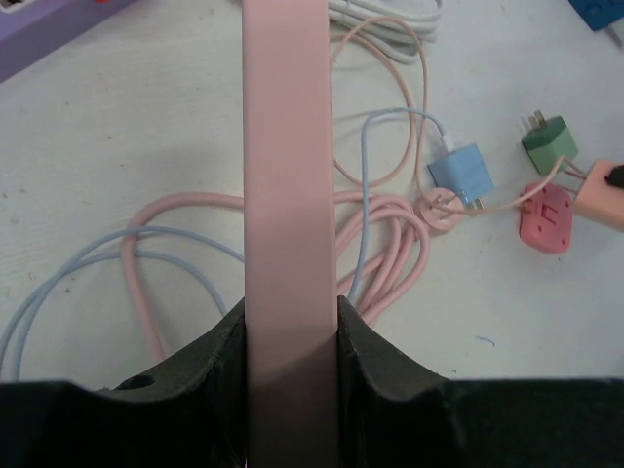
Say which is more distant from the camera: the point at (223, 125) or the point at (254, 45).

point at (223, 125)

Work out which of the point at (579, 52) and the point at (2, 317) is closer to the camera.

point at (2, 317)

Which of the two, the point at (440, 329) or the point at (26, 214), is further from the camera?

point at (440, 329)

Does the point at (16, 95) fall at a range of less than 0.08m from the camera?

Nope

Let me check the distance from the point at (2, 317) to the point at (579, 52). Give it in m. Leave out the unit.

0.607

